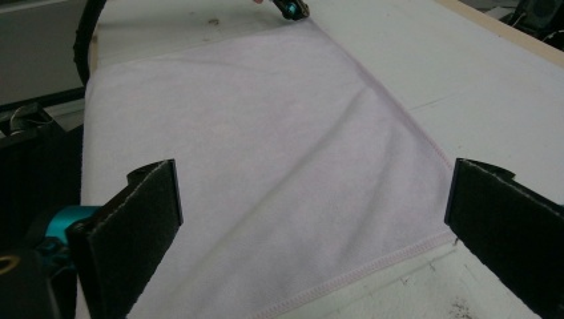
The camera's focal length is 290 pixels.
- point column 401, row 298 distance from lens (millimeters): 183
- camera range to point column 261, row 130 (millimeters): 282
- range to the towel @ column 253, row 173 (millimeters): 249
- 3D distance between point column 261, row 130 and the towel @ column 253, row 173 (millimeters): 52
